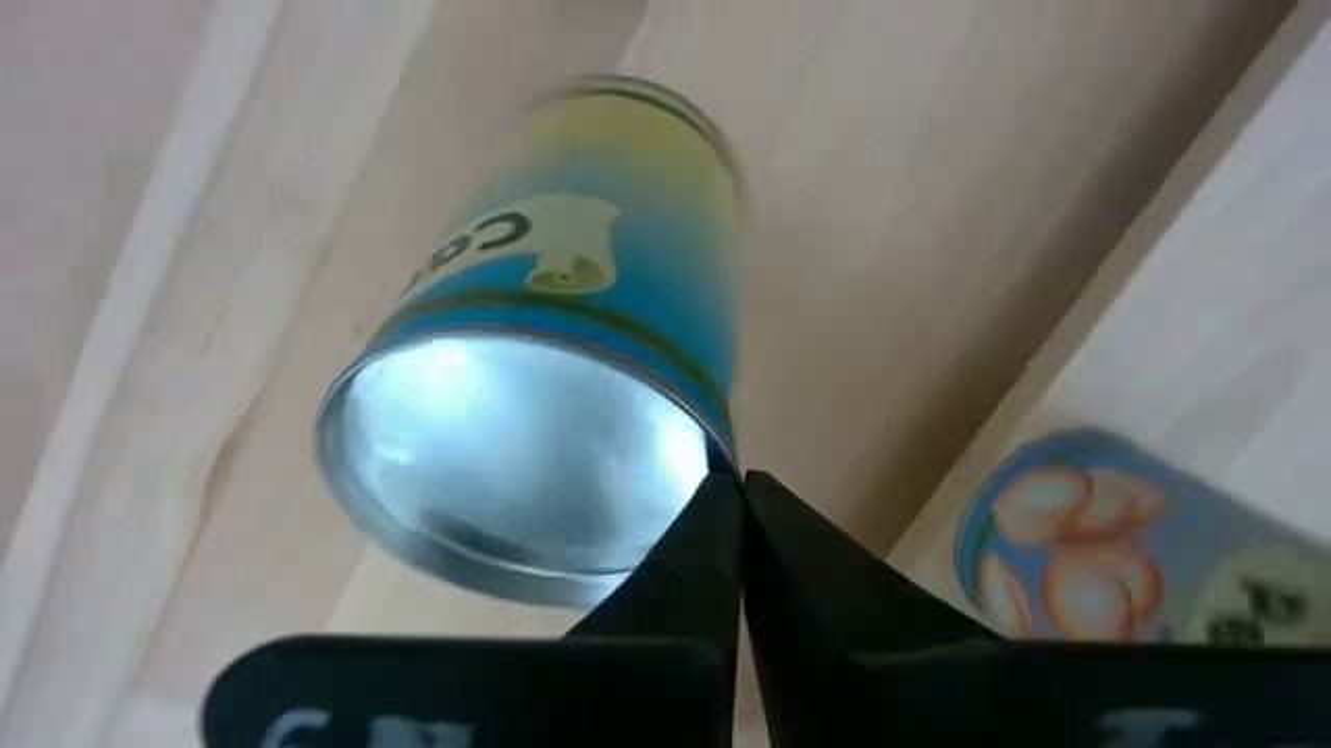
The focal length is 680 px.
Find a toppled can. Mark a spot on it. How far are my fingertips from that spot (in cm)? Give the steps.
Where the fingertips would meet: pixel (733, 498), depth ~ 11.0 cm
Toppled can: pixel (525, 414), depth ~ 11.7 cm
Ahead = object depth - fingertip depth = 11.7 - 11.0 = 0.7 cm
Right of the fingertips ~ -3.5 cm
Down from the fingertips ~ -1.3 cm
Total distance = sqrt(ahead**2 + right**2 + down**2) = sqrt(0.7**2 + (-3.5)**2 + (-1.3)**2) = 3.8 cm
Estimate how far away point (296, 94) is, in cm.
17.8
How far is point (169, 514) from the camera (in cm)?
21.0
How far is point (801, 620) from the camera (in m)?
0.069
